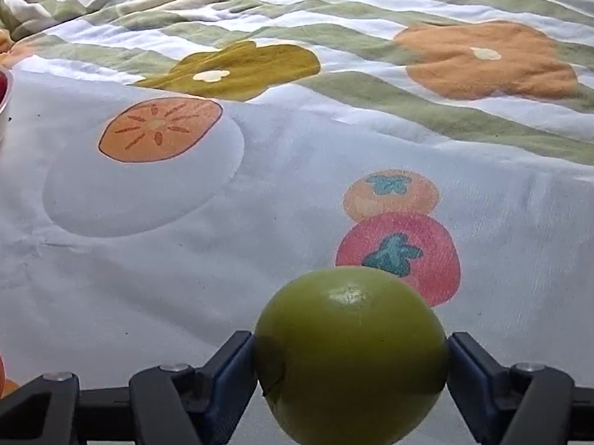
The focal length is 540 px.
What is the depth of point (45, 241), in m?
0.264
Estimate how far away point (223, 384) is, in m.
0.105
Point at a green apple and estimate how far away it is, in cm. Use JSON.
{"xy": [350, 352], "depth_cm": 11.6}
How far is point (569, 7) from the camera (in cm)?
89.2
